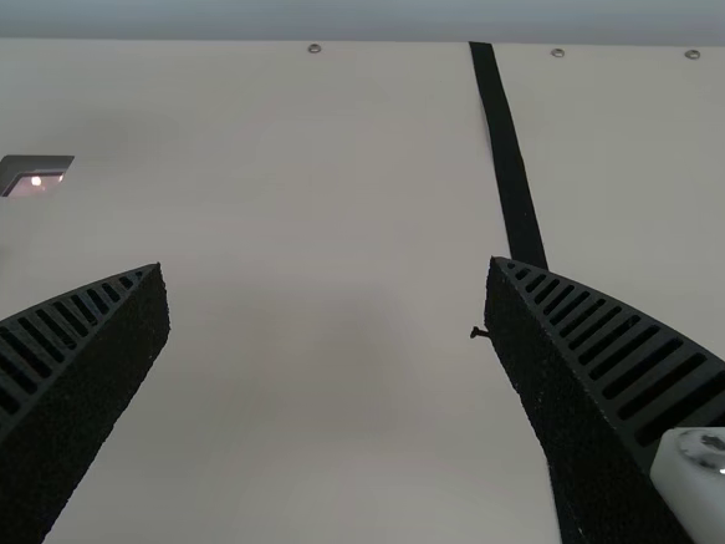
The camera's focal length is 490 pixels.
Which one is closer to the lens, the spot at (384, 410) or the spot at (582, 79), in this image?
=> spot at (384, 410)
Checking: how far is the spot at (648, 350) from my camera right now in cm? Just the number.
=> 7.9
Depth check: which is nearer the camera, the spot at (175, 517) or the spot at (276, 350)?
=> spot at (175, 517)
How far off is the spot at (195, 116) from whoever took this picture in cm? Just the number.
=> 45.4
